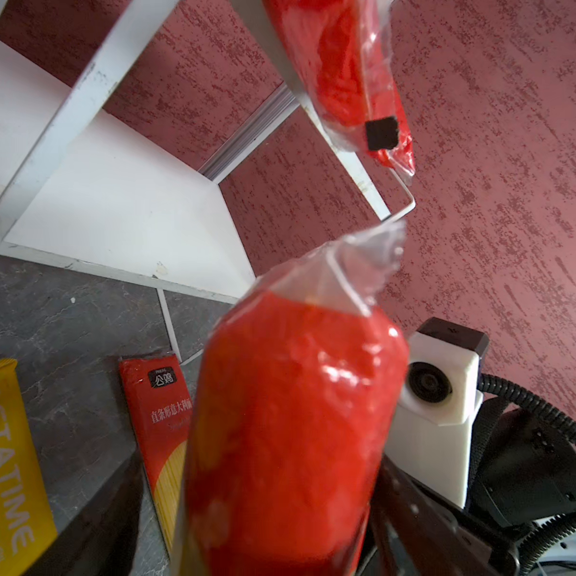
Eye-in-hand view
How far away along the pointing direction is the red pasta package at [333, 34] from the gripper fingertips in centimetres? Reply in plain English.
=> To be level with the red pasta package at [333, 34], the gripper must still advance 5.7 cm.
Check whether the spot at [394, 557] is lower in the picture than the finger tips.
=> Yes.
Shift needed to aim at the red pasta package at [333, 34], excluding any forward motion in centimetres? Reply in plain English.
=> The end effector points straight at the red pasta package at [333, 34] after shifting 2.4 cm right and 10.7 cm up.
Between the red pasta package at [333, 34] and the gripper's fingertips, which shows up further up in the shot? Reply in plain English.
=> The red pasta package at [333, 34] is further up in the shot.
